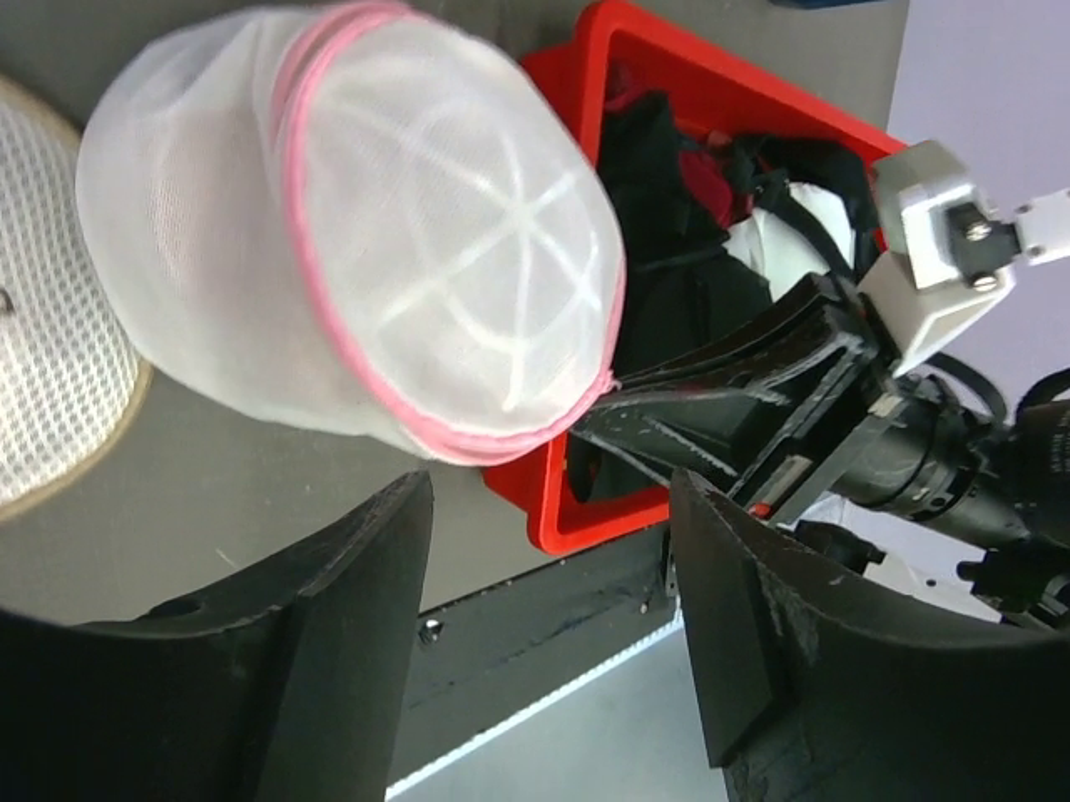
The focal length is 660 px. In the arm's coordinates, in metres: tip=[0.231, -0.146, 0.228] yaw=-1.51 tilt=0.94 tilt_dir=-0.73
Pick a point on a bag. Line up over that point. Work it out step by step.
Bag: pixel (346, 224)
Spot straight below the gripper: (383, 420)
Offset right in the image ~ -0.005 m
Offset up in the image ~ 0.058 m
Image right, in the arm's axes = (cos(yaw), sin(yaw)) = (cos(-1.51), sin(-1.51)) = (0.061, -0.998)
Image up, in the arm's axes = (-sin(yaw), cos(yaw)) = (0.998, 0.061)
Move = offset right * image right + offset up * image up = -0.005 * (0.061, -0.998) + 0.058 * (0.998, 0.061) = (0.058, 0.009) m
New position = tip + move = (0.231, -0.146) + (0.058, 0.009) = (0.289, -0.137) m
Length of the move = sqrt(0.058**2 + 0.009**2) = 0.059 m
Lined up to begin with (within 0.02 m)? 0.059 >= 0.02, so no
